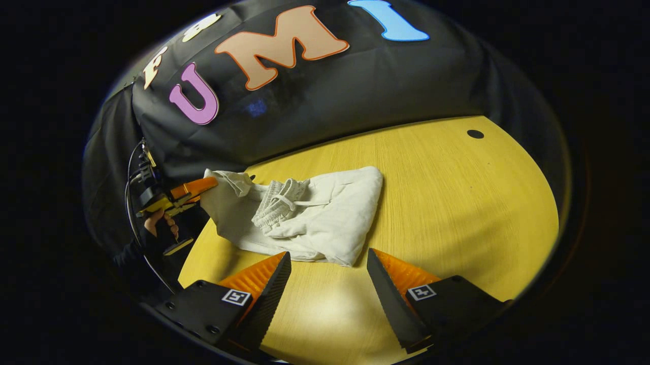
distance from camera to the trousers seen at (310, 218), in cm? 29.2 centimetres
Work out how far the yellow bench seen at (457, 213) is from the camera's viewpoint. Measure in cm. 20.6 centimetres
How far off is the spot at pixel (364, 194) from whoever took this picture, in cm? 28.8 centimetres
